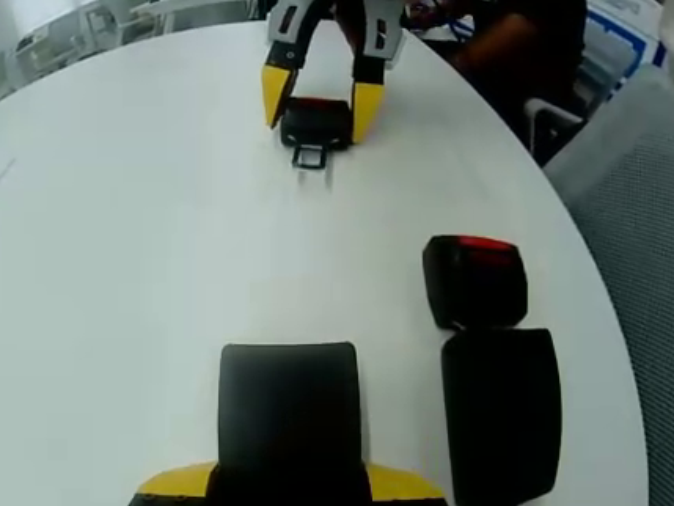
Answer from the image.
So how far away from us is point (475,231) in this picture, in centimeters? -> About 20.9 centimeters from the camera.
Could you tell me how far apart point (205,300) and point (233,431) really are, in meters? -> Best guess: 0.079 meters.
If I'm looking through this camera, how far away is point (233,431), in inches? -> The depth is 3.5 inches.
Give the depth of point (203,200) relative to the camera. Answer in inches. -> About 7.7 inches from the camera.
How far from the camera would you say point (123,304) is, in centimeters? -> It's roughly 14.5 centimeters from the lens.
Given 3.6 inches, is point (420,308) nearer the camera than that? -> No
